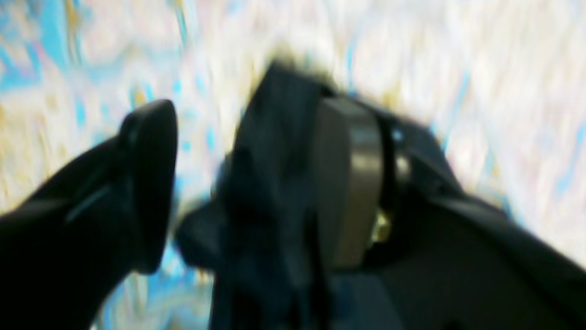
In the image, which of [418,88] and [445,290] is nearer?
[445,290]

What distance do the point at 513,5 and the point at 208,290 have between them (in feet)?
0.941

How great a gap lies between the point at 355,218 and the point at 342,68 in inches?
7.89

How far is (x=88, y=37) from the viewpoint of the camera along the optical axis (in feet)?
0.840

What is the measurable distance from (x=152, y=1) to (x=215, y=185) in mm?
136

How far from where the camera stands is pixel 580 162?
280 mm

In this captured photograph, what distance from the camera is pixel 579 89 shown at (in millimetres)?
292

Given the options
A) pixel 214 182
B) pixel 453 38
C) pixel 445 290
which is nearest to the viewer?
pixel 445 290

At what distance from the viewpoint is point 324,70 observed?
0.270 m

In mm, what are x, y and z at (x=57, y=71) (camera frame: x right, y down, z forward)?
(-152, -60, 248)

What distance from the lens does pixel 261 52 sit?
0.268m

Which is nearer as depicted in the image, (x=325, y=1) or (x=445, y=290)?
(x=445, y=290)

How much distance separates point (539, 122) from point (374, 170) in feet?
0.816

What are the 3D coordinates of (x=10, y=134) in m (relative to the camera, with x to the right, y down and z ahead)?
(-0.173, -0.019, 0.235)

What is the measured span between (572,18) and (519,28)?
0.041 m

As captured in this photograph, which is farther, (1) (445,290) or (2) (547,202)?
(2) (547,202)

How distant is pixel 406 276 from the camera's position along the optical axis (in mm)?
87

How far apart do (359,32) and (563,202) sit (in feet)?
0.558

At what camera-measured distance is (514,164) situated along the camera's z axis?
0.273m

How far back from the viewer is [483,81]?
0.933 feet

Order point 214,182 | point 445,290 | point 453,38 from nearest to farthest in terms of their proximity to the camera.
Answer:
1. point 445,290
2. point 214,182
3. point 453,38

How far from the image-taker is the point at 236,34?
0.885 ft

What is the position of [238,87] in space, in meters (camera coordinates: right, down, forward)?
(-0.036, -0.050, 0.261)
